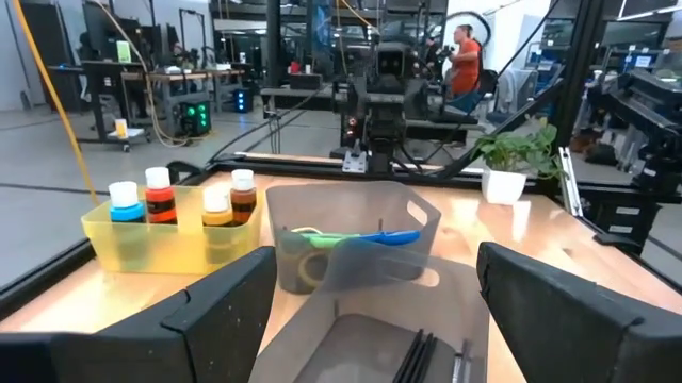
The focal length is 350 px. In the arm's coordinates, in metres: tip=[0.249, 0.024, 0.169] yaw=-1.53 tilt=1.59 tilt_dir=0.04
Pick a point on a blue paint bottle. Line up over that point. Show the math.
Blue paint bottle: at (125, 200)
Going straight down, the gripper lands: below the image
Error right in the image ≈ -0.258 m
Error up in the image ≈ 0.271 m
Image right, in the arm's axes = (cos(yaw), sin(yaw)) = (cos(-1.53), sin(-1.53)) = (0.041, -0.999)
Image up, in the arm's axes = (-sin(yaw), cos(yaw)) = (0.999, 0.041)
Move = error right · image right + error up · image up = -0.258 · (0.041, -0.999) + 0.271 · (0.999, 0.041) = (0.260, 0.269) m
New position = tip + move = (0.249, 0.024) + (0.260, 0.269) = (0.509, 0.293) m
Distance to move = √(0.260² + 0.269²) = 0.374 m
Lined up before moving (within 0.02 m)? 0.374 ≥ 0.02, so no
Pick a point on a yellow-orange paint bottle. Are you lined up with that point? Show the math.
Yellow-orange paint bottle: at (217, 204)
Going straight down, the gripper lands: below the image
Error right in the image ≈ -0.160 m
Error up in the image ≈ 0.294 m
Image right, in the arm's axes = (cos(yaw), sin(yaw)) = (cos(-1.53), sin(-1.53)) = (0.041, -0.999)
Image up, in the arm's axes = (-sin(yaw), cos(yaw)) = (0.999, 0.041)
Move = error right · image right + error up · image up = -0.160 · (0.041, -0.999) + 0.294 · (0.999, 0.041) = (0.287, 0.172) m
New position = tip + move = (0.249, 0.024) + (0.287, 0.172) = (0.536, 0.196) m
Distance to move = √(0.287² + 0.172²) = 0.335 m
Lined up (within 0.02 m)? 0.335 ≥ 0.02, so no
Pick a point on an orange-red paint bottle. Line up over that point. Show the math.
Orange-red paint bottle: at (159, 194)
Going straight down, the gripper lands: below the image
Error right in the image ≈ -0.249 m
Error up in the image ≈ 0.326 m
Image right, in the arm's axes = (cos(yaw), sin(yaw)) = (cos(-1.53), sin(-1.53)) = (0.041, -0.999)
Image up, in the arm's axes = (-sin(yaw), cos(yaw)) = (0.999, 0.041)
Move = error right · image right + error up · image up = -0.249 · (0.041, -0.999) + 0.326 · (0.999, 0.041) = (0.315, 0.262) m
New position = tip + move = (0.249, 0.024) + (0.315, 0.262) = (0.564, 0.286) m
Distance to move = √(0.315² + 0.262²) = 0.410 m
Lined up before moving (within 0.02 m)? 0.410 ≥ 0.02, so no
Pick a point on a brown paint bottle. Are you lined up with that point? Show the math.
Brown paint bottle: at (243, 196)
Going straight down, the gripper lands: below the image
Error right in the image ≈ -0.138 m
Error up in the image ≈ 0.324 m
Image right, in the arm's axes = (cos(yaw), sin(yaw)) = (cos(-1.53), sin(-1.53)) = (0.041, -0.999)
Image up, in the arm's axes = (-sin(yaw), cos(yaw)) = (0.999, 0.041)
Move = error right · image right + error up · image up = -0.138 · (0.041, -0.999) + 0.324 · (0.999, 0.041) = (0.318, 0.151) m
New position = tip + move = (0.249, 0.024) + (0.318, 0.151) = (0.567, 0.175) m
Distance to move = √(0.318² + 0.151²) = 0.352 m
Lined up (within 0.02 m)? 0.352 ≥ 0.02, so no
